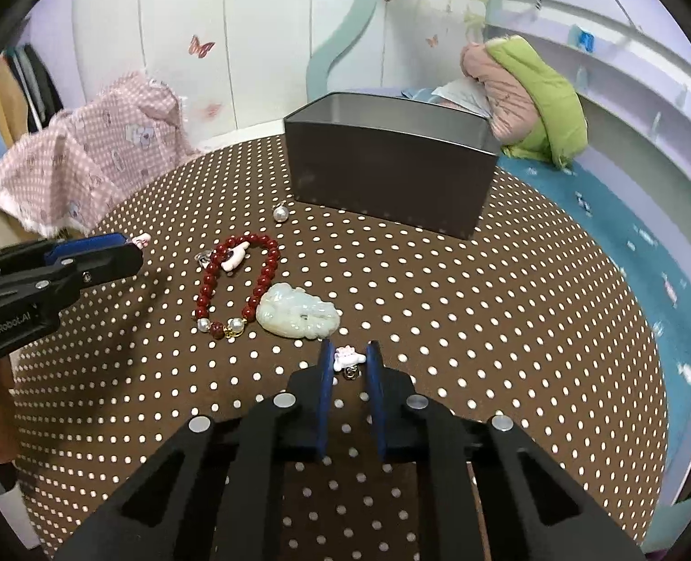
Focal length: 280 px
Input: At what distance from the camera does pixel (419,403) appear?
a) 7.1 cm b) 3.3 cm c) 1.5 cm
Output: a)
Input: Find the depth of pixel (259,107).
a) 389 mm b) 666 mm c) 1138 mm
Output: c)
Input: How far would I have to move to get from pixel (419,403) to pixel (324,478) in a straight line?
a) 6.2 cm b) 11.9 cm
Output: a)
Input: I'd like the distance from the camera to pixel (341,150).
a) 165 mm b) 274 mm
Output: a)
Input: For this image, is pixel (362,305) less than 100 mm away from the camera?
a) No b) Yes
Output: a)
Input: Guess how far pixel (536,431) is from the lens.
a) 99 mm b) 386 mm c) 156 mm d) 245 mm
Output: a)
